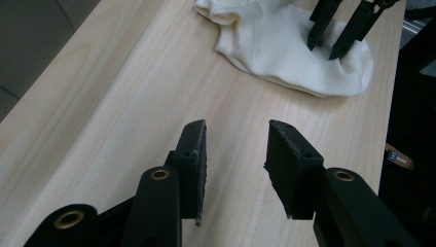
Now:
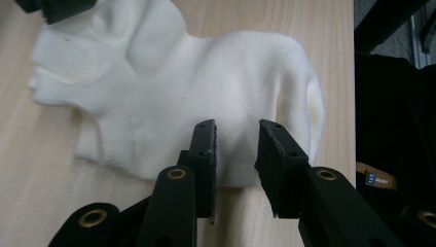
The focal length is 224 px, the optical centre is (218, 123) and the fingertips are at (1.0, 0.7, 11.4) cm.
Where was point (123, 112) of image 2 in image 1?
[253, 28]
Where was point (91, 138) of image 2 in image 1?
[229, 38]
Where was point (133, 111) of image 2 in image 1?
[258, 28]
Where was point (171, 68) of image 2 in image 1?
[282, 14]
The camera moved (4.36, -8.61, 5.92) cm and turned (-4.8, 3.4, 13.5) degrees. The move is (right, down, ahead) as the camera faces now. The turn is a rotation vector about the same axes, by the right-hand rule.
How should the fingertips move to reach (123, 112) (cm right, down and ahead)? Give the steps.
Match in image 1: (253, 28)
Lens distortion: small
With the camera's turn undone = (253, 28) rotated by (4.8, -3.4, -13.5) degrees = (215, 1)
Parallax in y = 1 - 112 = -111 px
Pixels from centre = 1 - 123 = -122 px
Depth = (focal length * move down - pixels from centre * move ahead) / parallax = (224 * (-8.61) - (-122) * 5.92) / (-111) = (-1928.64 - (-722.24)) / (-111) = -1206.4 / (-111) = 10.9 cm
Right of the camera = (x - centre x) * depth / focal length = (123 - 218) * 10.9 / 224 = -4.6 cm
Down from the camera = (y - centre y) * depth / focal length = (112 - 123) * 10.9 / 224 = -0.5 cm
From the fingertips = (right, down, depth) - fingertips = (-4.6, -0.5, 10.9) - (1.0, 0.7, 11.4) = (-5.6, -1.2, -0.5) cm
Would closing now pinch that exact spot? no
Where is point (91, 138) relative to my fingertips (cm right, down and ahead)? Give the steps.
Match in image 1: (229, 38)
Lens distortion: small
With the camera's turn undone = (229, 38) rotated by (4.8, -3.4, -13.5) degrees = (193, 17)
Parallax in y = 17 - 138 = -121 px
Pixels from centre = 17 - 123 = -106 px
Depth = (focal length * move down - pixels from centre * move ahead) / parallax = (224 * (-8.61) - (-106) * 5.92) / (-121) = (-1928.64 - (-627.52)) / (-121) = -1301.12 / (-121) = 10.8 cm
Right of the camera = (x - centre x) * depth / focal length = (91 - 218) * 10.8 / 224 = -6.1 cm
Down from the camera = (y - centre y) * depth / focal length = (138 - 123) * 10.8 / 224 = 0.7 cm
From the fingertips = (right, down, depth) - fingertips = (-6.1, 0.7, 10.8) - (1.0, 0.7, 11.4) = (-7.1, 0.0, -0.6) cm
Would closing now pinch that exact spot? no
